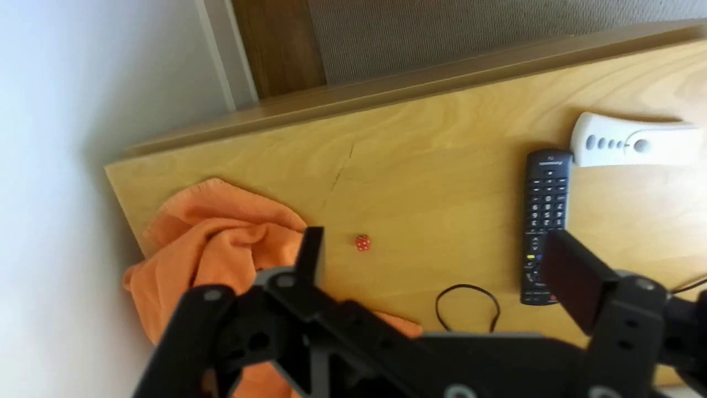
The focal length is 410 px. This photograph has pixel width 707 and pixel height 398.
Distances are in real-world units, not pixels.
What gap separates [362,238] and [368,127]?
0.501ft

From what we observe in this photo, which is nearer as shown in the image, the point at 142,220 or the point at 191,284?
the point at 191,284

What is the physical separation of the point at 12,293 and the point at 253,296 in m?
0.510

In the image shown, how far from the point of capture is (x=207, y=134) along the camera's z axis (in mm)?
555

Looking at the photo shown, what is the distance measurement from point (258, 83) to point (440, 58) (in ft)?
1.830

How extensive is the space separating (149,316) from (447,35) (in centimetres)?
102.4

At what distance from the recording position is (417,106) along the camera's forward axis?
0.484 m

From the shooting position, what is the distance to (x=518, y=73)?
0.472m

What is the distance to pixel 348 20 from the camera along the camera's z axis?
1.172m

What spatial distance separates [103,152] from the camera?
623 millimetres

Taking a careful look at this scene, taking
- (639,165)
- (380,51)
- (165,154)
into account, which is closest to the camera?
(639,165)

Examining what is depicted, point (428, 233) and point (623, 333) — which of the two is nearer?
point (623, 333)

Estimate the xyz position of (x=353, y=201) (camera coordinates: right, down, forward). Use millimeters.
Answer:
(-3, 1, 538)

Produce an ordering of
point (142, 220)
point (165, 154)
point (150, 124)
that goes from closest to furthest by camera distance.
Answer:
point (165, 154), point (142, 220), point (150, 124)

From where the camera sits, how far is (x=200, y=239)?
0.523 m

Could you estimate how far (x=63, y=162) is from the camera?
0.553 m

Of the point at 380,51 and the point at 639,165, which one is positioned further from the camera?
the point at 380,51

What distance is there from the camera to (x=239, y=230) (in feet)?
1.729

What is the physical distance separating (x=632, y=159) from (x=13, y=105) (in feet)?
2.422

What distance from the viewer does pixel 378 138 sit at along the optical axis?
50.4 centimetres

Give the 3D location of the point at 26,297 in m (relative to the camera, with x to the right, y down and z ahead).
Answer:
(-0.389, 0.114, 0.478)

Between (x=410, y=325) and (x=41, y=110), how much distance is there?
57.9 centimetres

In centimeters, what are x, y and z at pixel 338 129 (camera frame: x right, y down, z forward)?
(-2.2, -8.9, 50.4)
